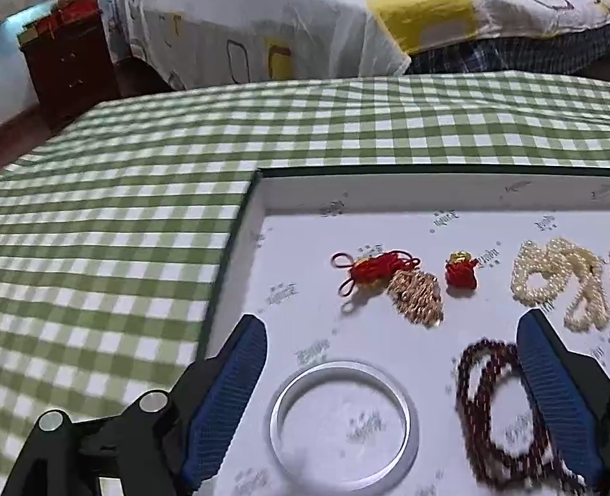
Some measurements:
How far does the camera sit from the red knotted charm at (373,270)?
22.0 cm.
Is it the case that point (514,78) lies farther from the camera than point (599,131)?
Yes.
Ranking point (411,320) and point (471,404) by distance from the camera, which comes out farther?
Point (411,320).
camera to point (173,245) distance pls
27.1 cm.
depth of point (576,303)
19.1 cm.
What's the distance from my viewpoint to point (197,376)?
9.0 cm.
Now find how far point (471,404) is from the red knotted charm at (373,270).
9.2 cm.
